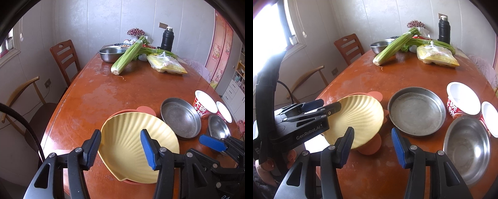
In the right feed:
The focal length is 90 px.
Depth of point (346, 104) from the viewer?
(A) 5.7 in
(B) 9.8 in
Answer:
B
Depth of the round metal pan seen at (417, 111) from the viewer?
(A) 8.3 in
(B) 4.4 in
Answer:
A
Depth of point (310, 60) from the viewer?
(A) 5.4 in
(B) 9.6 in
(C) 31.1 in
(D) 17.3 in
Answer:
C
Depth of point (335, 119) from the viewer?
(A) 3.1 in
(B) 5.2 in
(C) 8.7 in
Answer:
C
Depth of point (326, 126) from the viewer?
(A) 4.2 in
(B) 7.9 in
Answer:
A
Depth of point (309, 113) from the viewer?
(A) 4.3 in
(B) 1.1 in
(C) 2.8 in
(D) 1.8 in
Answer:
A
